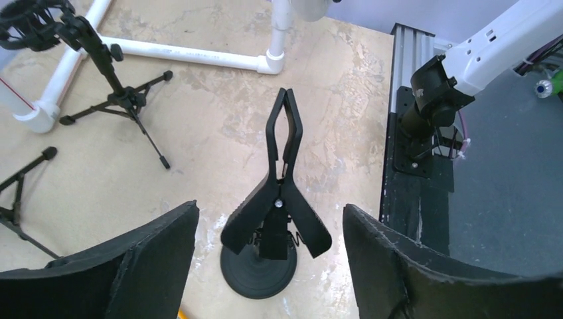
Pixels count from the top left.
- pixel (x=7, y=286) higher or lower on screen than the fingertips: lower
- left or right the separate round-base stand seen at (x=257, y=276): left
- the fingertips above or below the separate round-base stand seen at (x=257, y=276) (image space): above
